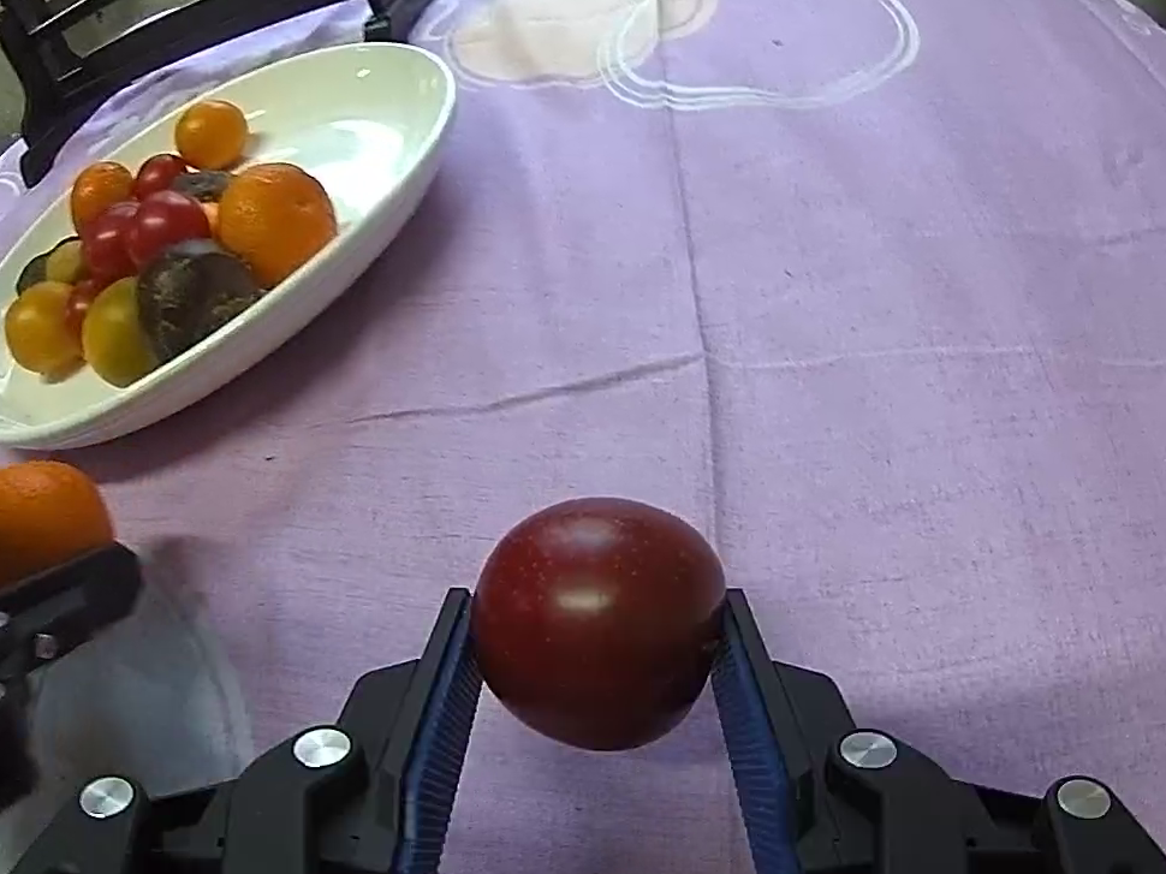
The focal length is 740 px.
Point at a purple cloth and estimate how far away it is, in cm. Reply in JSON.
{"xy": [956, 350], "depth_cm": 17.7}
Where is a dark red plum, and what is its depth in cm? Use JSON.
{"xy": [598, 641], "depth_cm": 9.7}
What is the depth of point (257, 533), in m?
0.188
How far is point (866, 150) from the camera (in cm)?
23.6
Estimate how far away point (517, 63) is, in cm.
33.6
